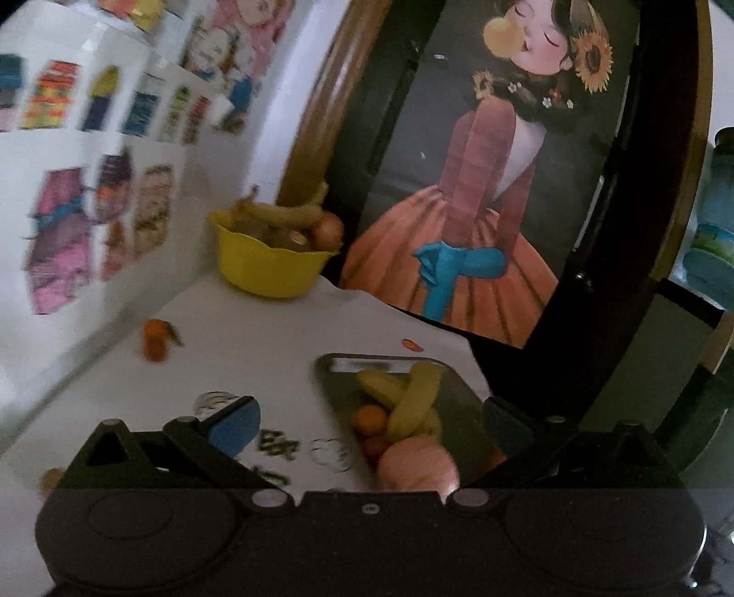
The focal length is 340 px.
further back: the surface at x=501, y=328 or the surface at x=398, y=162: The surface at x=501, y=328
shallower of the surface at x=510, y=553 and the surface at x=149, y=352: The surface at x=510, y=553
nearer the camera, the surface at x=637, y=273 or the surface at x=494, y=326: The surface at x=637, y=273
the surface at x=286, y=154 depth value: 58.0 centimeters
